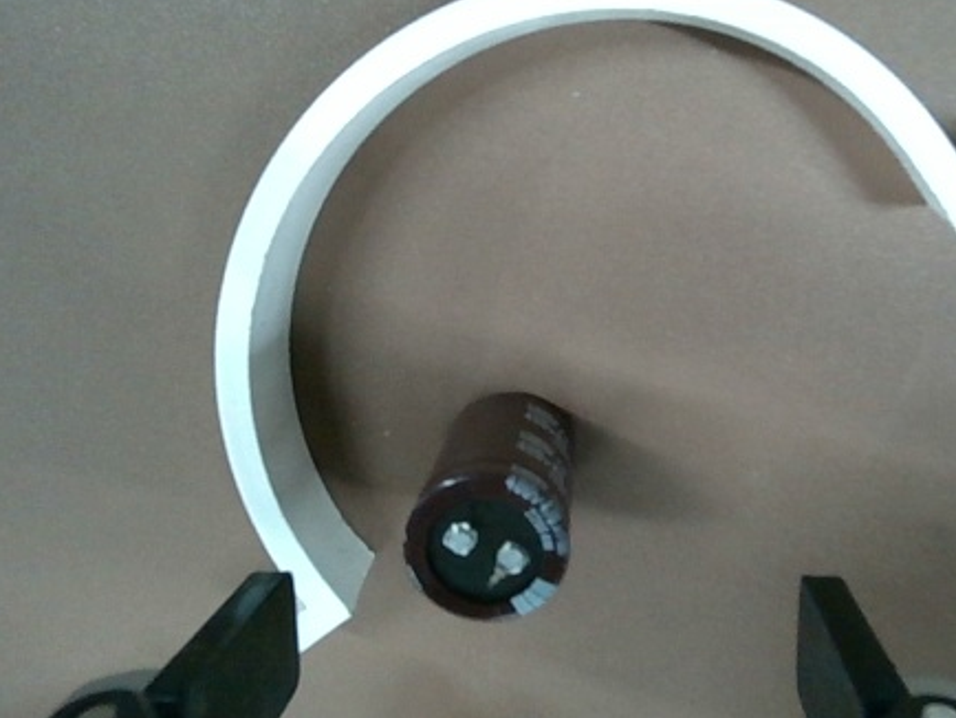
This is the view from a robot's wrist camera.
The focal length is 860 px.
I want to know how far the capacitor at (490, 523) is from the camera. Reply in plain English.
Seen from the camera, the capacitor at (490, 523) lies at a depth of 15.0 cm.
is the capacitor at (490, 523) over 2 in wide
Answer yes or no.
no
